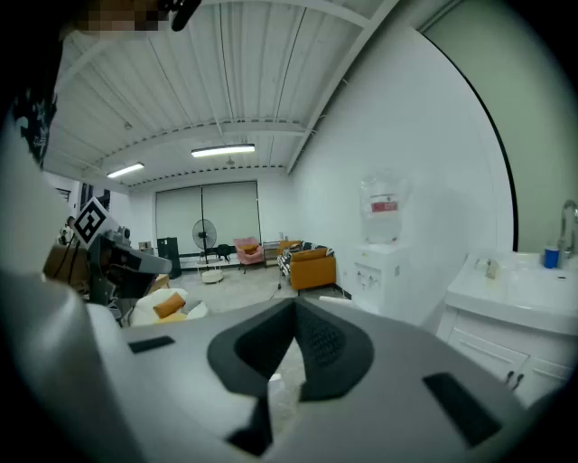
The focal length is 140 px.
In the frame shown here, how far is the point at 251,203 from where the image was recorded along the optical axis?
4065 millimetres

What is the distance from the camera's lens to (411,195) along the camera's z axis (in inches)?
29.85

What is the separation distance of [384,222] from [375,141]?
0.817 metres

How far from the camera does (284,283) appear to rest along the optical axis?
2.462 meters

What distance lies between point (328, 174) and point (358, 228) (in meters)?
0.994

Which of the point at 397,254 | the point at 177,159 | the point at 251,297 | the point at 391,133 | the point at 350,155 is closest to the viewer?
the point at 397,254

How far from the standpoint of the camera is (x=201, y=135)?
1775 millimetres

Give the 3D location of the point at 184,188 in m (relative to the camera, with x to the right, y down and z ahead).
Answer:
(-3.452, -1.357, 3.593)

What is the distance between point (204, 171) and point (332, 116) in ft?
12.800

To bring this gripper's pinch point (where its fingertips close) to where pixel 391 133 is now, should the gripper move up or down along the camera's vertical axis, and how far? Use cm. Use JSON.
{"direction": "up", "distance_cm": 82.4}

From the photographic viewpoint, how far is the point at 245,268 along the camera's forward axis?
3498mm

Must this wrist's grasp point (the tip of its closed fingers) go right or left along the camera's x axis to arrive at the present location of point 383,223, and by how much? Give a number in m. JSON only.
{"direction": "right", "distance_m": 0.554}

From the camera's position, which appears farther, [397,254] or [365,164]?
[365,164]

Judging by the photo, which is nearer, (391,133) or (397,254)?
(397,254)

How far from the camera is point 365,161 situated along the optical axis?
3.818 feet

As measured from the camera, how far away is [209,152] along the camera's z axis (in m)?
2.059

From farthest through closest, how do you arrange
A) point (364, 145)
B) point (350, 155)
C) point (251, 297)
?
1. point (251, 297)
2. point (350, 155)
3. point (364, 145)

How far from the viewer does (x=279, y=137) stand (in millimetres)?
2591

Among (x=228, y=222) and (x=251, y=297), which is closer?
(x=251, y=297)

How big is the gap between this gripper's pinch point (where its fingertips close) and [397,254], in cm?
83.9

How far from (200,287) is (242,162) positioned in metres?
3.293

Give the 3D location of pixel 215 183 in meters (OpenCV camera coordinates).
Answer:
(-2.369, -1.466, 3.731)

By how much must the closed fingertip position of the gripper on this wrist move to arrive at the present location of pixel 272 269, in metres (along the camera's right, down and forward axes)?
(-0.522, 0.929, 3.326)

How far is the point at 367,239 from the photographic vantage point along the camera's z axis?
2.900ft

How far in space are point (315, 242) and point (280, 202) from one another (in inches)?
75.65

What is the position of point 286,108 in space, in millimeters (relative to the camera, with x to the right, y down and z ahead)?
(-97, -1968, 1751)

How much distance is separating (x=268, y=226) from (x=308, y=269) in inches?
93.60
